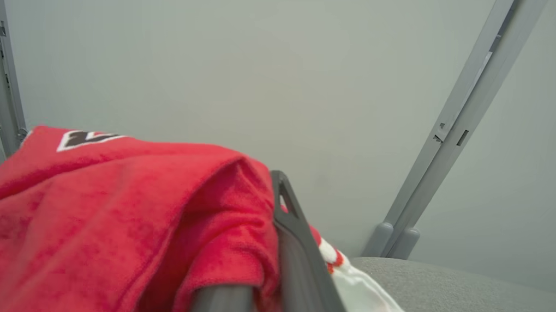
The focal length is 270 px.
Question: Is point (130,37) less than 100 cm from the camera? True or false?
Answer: true

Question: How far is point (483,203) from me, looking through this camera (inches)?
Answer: 25.1

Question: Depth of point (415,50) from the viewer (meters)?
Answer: 0.517

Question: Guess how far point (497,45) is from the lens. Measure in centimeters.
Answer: 50.5

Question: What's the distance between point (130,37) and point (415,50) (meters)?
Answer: 0.571

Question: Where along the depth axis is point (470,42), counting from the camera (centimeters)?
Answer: 50.5

